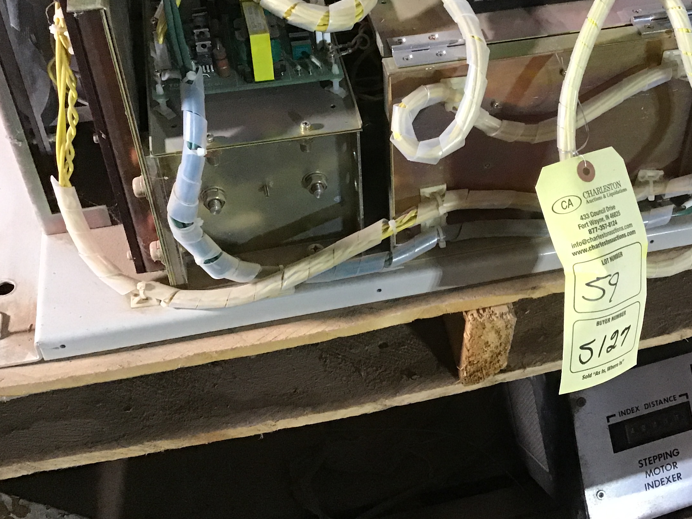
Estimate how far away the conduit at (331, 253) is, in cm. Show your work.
Edges: (58, 195), (537, 205)
Actual size ≈ 33.2 cm
Size in pixels = √((537 − 58)² + (205 − 195)²) = 479 px
Focal length ≈ 940 px
Depth = focal length × actual size / size in pixels = 940 × 33.2 / 479 = 65.2 cm
